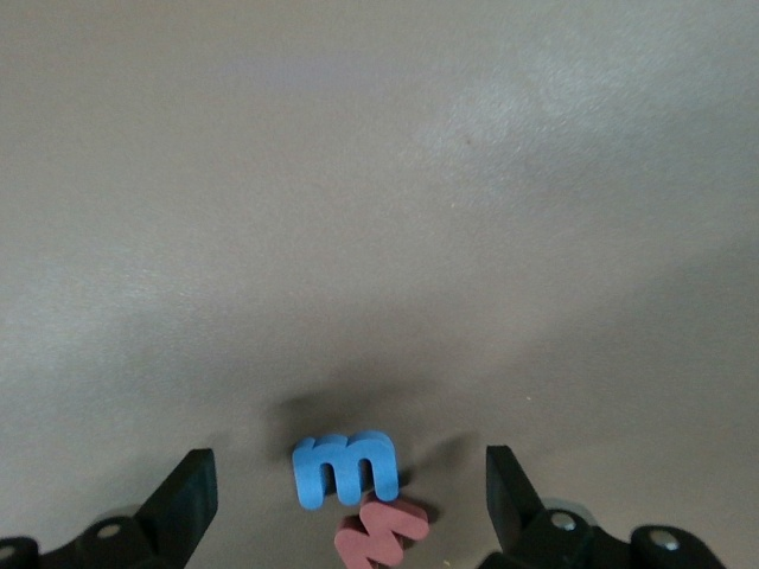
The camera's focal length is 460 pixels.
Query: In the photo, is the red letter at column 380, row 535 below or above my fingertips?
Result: The red letter at column 380, row 535 appears below the fingertips in the photo.
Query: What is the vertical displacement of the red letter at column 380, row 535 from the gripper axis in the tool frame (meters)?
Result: The red letter at column 380, row 535 is 0.031 m down.
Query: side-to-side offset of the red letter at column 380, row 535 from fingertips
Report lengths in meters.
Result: Close to 0.010 m right.
